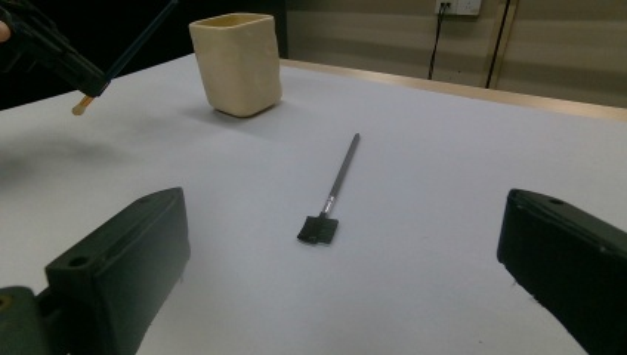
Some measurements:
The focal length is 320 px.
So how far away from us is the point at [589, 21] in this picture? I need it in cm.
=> Close to 109.6 cm.
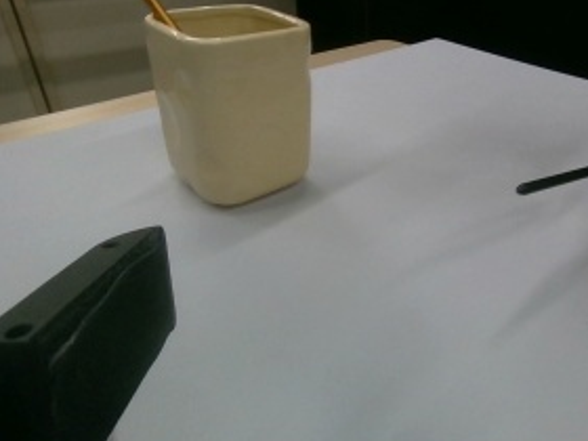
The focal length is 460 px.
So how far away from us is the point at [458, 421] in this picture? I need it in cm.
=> Close to 18.2 cm.
